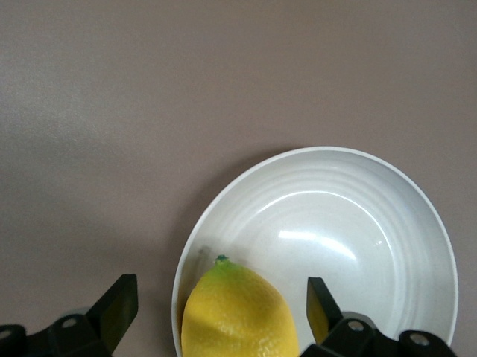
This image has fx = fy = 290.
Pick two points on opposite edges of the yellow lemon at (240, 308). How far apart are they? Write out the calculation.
Actual size: about 5.4 cm
Edges: (185, 308), (288, 308)
Size in pixels = 288 - 185 = 103 px
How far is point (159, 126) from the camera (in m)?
0.186
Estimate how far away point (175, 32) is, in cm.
18.9
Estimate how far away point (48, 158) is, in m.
0.173
